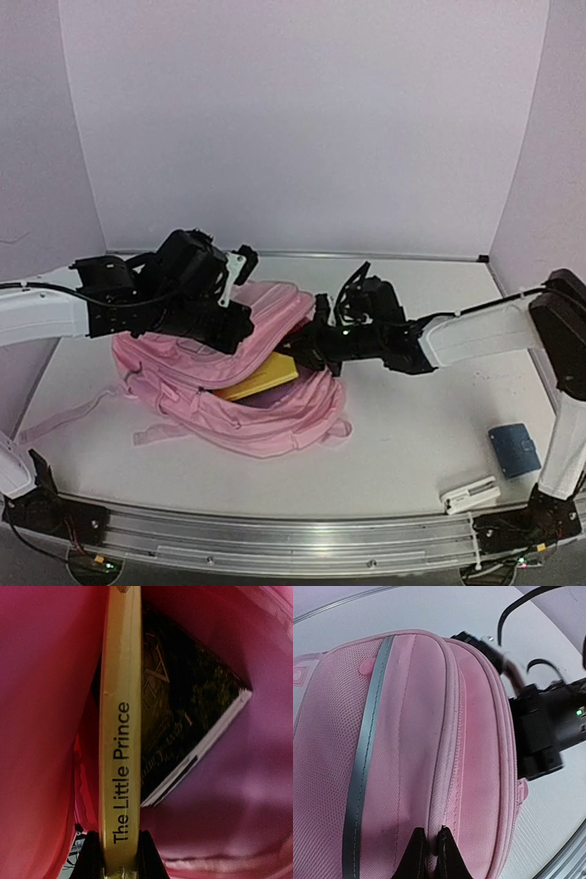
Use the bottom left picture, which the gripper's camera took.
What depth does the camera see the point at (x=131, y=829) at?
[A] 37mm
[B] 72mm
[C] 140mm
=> [B]
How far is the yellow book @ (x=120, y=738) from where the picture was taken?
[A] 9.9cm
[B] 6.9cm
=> [B]
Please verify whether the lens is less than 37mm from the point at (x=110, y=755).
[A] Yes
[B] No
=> [B]
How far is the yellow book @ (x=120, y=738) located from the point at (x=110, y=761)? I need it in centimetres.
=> 0.8cm.
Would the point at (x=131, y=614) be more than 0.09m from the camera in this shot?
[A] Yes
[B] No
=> [B]
